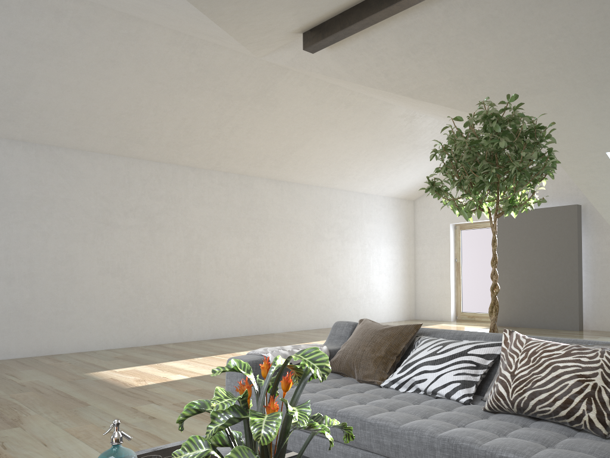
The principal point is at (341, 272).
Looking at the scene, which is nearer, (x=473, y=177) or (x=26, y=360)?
(x=473, y=177)

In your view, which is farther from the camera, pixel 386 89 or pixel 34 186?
pixel 34 186

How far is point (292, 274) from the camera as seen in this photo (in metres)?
9.82

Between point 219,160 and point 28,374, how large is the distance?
430cm

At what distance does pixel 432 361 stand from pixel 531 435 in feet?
2.42

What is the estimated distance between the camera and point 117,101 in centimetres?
656

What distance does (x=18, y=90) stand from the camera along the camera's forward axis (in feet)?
19.5

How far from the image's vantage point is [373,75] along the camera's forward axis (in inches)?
246

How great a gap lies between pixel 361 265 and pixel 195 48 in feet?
19.5

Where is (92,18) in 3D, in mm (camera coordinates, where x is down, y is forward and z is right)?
(-2560, 5332, -2511)

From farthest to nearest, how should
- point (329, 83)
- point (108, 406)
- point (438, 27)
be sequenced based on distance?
point (329, 83)
point (438, 27)
point (108, 406)

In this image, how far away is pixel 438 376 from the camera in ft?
8.15

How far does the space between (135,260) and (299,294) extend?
3153 millimetres

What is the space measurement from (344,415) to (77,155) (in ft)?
21.5

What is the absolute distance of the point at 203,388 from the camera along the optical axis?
4733mm

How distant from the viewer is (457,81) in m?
5.96

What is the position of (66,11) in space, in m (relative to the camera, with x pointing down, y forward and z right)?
(-2.56, 5.17, -2.69)

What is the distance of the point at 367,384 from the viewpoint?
110 inches

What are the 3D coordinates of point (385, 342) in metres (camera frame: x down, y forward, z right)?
(0.38, 2.89, 0.24)

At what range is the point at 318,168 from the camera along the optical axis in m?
9.61

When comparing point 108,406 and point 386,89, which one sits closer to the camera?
point 108,406

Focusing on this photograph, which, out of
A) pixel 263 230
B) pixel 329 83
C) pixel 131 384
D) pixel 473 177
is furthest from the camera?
pixel 263 230

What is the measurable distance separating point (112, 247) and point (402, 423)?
6572 millimetres
